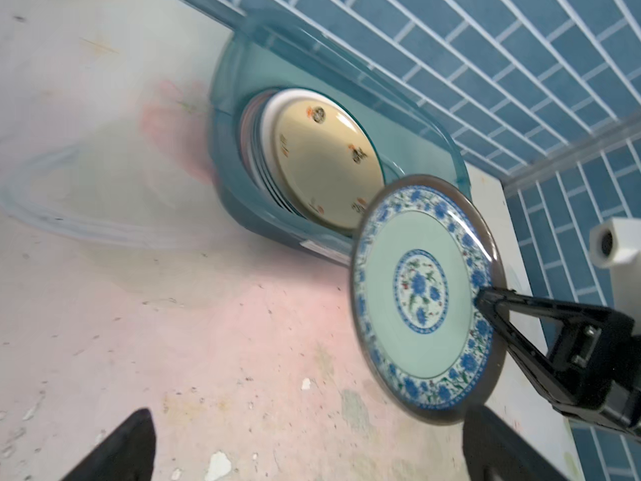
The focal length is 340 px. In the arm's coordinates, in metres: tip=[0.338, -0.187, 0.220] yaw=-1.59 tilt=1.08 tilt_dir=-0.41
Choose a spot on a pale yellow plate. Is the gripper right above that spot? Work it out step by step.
Pale yellow plate: at (328, 164)
Where the gripper would land: (142, 409)
Error right in the image ≈ 0.142 m
Error up in the image ≈ 0.234 m
Image right, in the arm's axes = (cos(yaw), sin(yaw)) = (cos(-1.59), sin(-1.59)) = (-0.019, -1.000)
Image up, in the arm's axes = (-sin(yaw), cos(yaw)) = (1.000, -0.019)
Move = error right × image right + error up × image up = 0.142 × (-0.019, -1.000) + 0.234 × (1.000, -0.019) = (0.231, -0.146) m
Goal = tip + move = (0.338, -0.187) + (0.231, -0.146) = (0.569, -0.333) m
Distance to move = √(0.231² + (-0.146)²) = 0.273 m
Lined up (within 0.02 m)? 0.273 ≥ 0.02, so no
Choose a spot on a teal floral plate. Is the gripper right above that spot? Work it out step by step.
Teal floral plate: at (426, 258)
Where the gripper would land: (142, 409)
Error right in the image ≈ 0.143 m
Error up in the image ≈ 0.092 m
Image right, in the arm's axes = (cos(yaw), sin(yaw)) = (cos(-1.59), sin(-1.59)) = (-0.019, -1.000)
Image up, in the arm's axes = (-sin(yaw), cos(yaw)) = (1.000, -0.019)
Move = error right × image right + error up × image up = 0.143 × (-0.019, -1.000) + 0.092 × (1.000, -0.019) = (0.089, -0.145) m
Goal = tip + move = (0.338, -0.187) + (0.089, -0.145) = (0.427, -0.332) m
Distance to move = √(0.089² + (-0.145)²) = 0.170 m
Lined up (within 0.02 m)? 0.170 ≥ 0.02, so no
